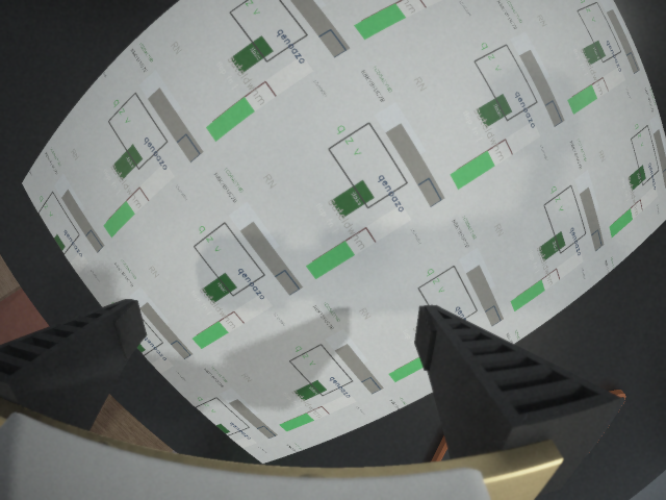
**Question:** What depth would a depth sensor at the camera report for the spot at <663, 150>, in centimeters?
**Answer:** 11.2 cm

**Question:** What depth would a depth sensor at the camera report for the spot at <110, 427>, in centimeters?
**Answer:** 91.0 cm

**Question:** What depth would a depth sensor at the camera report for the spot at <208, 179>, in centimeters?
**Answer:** 12.0 cm

